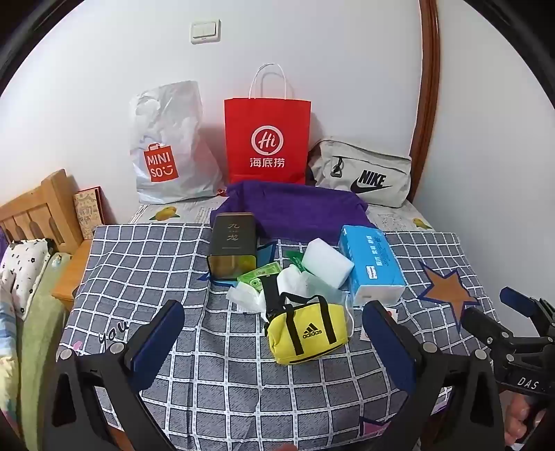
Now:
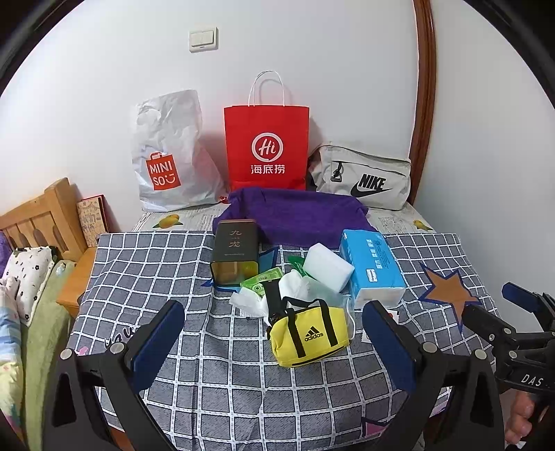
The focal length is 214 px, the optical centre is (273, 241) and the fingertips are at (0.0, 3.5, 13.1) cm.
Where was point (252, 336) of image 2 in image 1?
[249, 332]
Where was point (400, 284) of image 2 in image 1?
[400, 282]
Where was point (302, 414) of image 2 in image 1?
[300, 412]
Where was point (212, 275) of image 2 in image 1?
[208, 269]
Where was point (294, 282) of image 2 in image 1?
[292, 277]
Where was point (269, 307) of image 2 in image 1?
[267, 303]
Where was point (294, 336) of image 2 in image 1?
[292, 333]
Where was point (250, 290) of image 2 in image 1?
[248, 285]
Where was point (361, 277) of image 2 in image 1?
[361, 274]
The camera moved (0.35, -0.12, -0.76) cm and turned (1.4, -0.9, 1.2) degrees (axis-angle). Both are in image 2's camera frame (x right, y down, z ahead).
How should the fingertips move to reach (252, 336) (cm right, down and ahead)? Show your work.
Match in image 1: (249, 332)
Lens distortion: small
Without the rotation = (249, 332) rotated by (-1.4, 0.9, -1.2) degrees = (254, 339)
Parallax in y = 339 − 336 = 3 px, too small to triangulate
Depth by eye ≈ 28.7 cm
Right of the camera ≈ -3.1 cm
Down from the camera ≈ 13.9 cm
From the fingertips = (right, down, depth) − fingertips = (-3.1, 13.9, 28.7) − (0.0, 3.5, 13.1) = (-3.1, 10.4, 15.6) cm
Would closing now pinch that exact spot? no
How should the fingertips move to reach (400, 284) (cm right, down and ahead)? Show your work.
Match in image 1: (400, 282)
Lens distortion: too large to triangulate
Depth by eye ≈ 29.8 cm
Right of the camera ≈ 20.6 cm
Down from the camera ≈ 7.1 cm
From the fingertips = (right, down, depth) − fingertips = (20.6, 7.1, 29.8) − (0.0, 3.5, 13.1) = (20.6, 3.6, 16.7) cm
Would closing now pinch that exact spot? no
